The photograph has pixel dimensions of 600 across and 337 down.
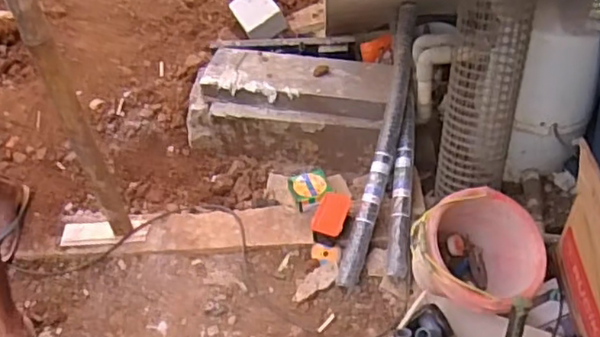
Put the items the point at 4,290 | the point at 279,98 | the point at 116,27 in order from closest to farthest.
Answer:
the point at 4,290 < the point at 279,98 < the point at 116,27

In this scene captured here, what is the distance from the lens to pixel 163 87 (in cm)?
187.7

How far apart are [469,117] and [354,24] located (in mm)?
462

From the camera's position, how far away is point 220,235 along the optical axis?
158.2 cm

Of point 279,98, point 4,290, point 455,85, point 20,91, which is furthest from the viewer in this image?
point 20,91

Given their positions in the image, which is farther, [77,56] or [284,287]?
[77,56]

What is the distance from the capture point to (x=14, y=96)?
1849mm

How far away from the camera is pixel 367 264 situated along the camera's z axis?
149.7 centimetres

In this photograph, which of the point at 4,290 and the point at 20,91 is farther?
the point at 20,91

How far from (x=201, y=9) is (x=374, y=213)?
106.6 cm

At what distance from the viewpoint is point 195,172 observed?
68.63 inches

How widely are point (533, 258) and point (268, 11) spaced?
1.159m

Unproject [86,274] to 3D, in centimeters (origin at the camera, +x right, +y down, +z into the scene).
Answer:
(-54.7, 27.3, 154.1)

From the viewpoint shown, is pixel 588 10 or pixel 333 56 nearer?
pixel 588 10

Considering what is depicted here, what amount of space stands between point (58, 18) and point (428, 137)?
131.8cm

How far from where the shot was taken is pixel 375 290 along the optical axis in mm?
1480

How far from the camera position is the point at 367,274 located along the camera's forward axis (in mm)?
1488

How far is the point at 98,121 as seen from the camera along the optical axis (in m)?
1.799

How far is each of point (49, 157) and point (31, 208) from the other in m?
0.164

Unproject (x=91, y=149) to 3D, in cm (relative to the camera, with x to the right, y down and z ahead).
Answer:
(-47.0, -4.4, 135.3)

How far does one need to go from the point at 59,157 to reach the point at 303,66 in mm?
744

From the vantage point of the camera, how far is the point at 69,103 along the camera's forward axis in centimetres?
127.0

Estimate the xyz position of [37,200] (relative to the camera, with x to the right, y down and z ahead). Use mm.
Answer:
(-725, 87, 1657)
